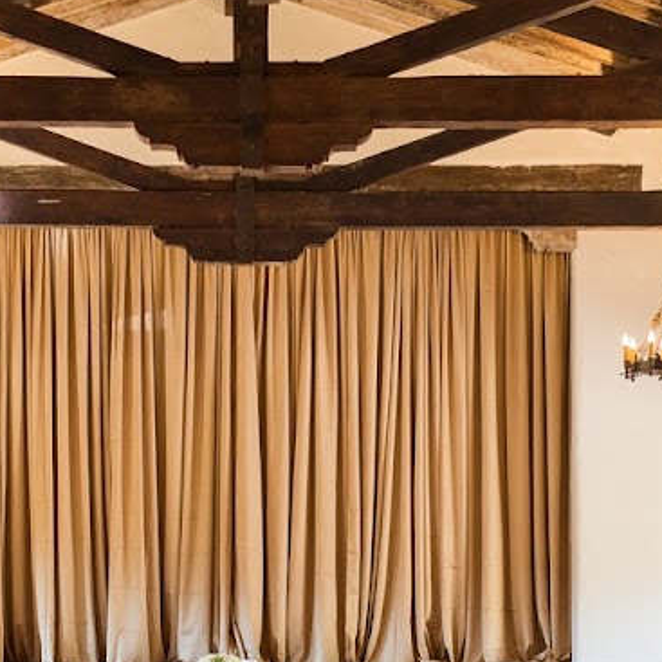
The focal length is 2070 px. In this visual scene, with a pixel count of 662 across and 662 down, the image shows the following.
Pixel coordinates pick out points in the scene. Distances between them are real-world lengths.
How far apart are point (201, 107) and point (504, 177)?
4.92m

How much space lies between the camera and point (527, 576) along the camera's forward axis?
13568 millimetres

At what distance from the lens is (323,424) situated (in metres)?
13.5

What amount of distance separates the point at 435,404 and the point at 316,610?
61.0 inches

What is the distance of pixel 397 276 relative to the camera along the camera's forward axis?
1370 centimetres

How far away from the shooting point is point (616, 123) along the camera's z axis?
894 centimetres

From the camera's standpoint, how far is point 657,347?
13.2 m

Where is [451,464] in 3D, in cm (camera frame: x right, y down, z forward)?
(79, 87, 1357)

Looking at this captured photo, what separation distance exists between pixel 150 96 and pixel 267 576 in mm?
5230

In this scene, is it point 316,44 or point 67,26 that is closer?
point 67,26

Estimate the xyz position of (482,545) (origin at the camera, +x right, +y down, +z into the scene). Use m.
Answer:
(0.99, 1.40, 13.57)

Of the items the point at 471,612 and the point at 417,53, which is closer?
the point at 417,53

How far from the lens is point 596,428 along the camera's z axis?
13.5 m

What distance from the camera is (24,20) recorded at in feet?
27.6

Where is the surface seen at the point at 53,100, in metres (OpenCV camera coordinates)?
(-1.19, -0.99, 8.82)

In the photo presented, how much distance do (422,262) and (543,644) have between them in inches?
103

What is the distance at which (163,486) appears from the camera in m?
13.5

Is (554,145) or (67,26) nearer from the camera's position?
(67,26)

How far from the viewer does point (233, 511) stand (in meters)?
13.4

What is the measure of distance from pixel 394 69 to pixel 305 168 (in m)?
0.60

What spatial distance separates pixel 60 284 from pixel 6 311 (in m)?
0.40
